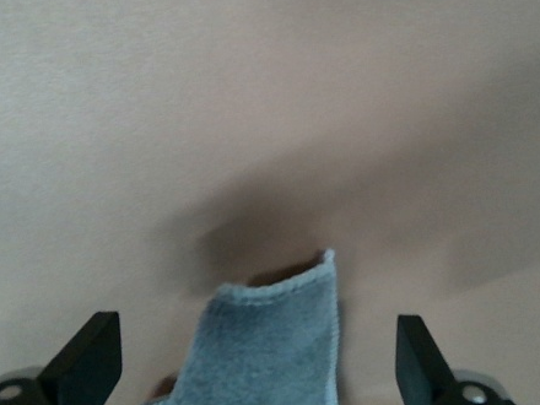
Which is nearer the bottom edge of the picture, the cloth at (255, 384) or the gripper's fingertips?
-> The cloth at (255, 384).
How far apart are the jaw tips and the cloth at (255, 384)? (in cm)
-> 1.9cm.
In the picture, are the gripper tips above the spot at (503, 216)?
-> No.
